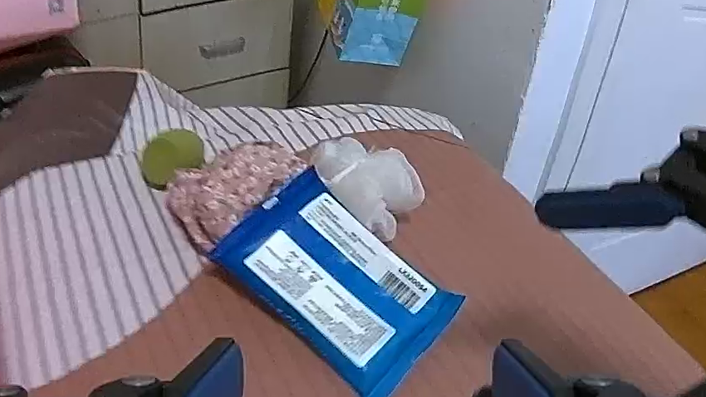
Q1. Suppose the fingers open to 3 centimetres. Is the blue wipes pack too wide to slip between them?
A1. Yes

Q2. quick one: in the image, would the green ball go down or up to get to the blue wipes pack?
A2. Down

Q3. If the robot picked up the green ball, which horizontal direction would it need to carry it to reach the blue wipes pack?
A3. Right

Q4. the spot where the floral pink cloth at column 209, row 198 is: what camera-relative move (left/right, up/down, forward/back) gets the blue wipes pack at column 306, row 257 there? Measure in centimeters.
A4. Left by 5.9 centimetres, up by 3.4 centimetres, forward by 1.4 centimetres

